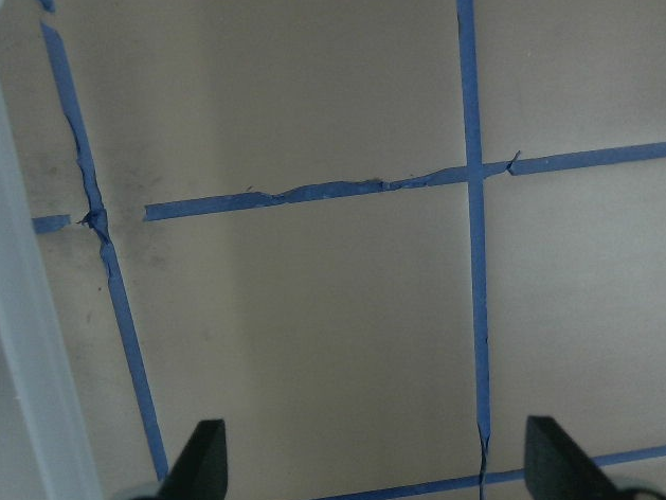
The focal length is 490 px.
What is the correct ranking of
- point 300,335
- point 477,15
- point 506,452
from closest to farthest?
point 477,15 → point 300,335 → point 506,452

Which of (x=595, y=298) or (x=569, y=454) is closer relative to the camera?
(x=569, y=454)

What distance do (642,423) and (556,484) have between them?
0.320m

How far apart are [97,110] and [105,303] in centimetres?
12.3

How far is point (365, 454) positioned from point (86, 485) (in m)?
0.207

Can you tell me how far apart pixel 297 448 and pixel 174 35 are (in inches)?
11.41

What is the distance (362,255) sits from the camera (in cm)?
32.6

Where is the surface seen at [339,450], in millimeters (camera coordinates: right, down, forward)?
(5, 150, 366)

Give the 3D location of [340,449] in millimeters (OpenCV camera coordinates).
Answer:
(6, 149, 366)

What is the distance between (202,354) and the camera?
0.338 metres

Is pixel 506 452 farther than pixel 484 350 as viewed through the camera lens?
Yes

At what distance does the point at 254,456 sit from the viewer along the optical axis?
1.190ft

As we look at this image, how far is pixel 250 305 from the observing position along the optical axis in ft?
1.085

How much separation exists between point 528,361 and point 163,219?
273mm

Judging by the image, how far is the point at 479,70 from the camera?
298 millimetres

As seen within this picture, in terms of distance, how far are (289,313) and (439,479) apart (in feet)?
0.594

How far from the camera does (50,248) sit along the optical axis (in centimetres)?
31.2

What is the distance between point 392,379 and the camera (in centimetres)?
35.2

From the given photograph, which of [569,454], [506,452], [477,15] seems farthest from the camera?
[506,452]

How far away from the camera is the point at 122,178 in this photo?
0.996ft

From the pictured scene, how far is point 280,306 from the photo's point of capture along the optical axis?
0.332 meters

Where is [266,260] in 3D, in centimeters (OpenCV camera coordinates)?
(-4.4, 0.7, 32.3)
